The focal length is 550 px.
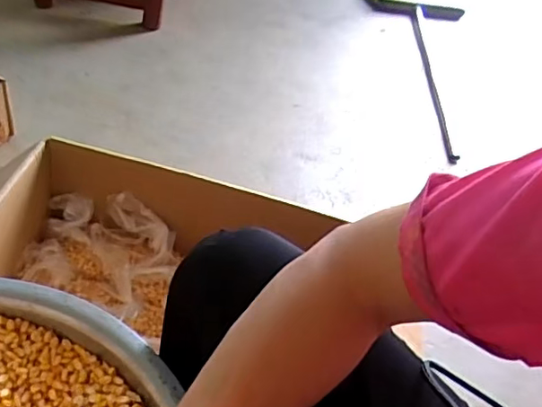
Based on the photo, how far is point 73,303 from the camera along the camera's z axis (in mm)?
502

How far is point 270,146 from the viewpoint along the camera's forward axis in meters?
1.19

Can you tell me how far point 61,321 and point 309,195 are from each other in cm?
69.9

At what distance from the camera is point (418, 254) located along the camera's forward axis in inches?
12.78

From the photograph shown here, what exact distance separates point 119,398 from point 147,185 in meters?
0.36

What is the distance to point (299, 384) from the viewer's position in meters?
0.36

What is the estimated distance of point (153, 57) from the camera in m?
1.43

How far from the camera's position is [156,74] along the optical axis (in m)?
1.41

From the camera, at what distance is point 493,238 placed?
29.1cm

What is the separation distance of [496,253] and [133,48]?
50.63 inches

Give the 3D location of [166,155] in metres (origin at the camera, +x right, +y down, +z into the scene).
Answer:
(-0.227, -0.103, 1.172)

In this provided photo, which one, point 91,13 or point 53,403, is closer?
point 53,403

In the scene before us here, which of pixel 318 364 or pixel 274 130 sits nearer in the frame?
pixel 318 364

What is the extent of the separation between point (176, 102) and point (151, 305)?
2.113ft

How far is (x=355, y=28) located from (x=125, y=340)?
131.9 centimetres

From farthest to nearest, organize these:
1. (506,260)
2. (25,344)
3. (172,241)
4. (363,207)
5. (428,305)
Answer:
(363,207)
(172,241)
(25,344)
(428,305)
(506,260)

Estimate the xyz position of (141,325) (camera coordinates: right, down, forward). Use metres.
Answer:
(-0.186, 0.174, 0.773)

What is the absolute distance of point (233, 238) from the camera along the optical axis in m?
0.44

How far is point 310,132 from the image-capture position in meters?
1.24

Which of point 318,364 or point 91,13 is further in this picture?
point 91,13

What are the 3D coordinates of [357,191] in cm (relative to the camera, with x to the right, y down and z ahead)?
(16.6, -2.4, 114.2)

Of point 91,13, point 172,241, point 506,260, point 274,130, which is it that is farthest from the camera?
point 91,13

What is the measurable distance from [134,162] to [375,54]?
0.96 metres
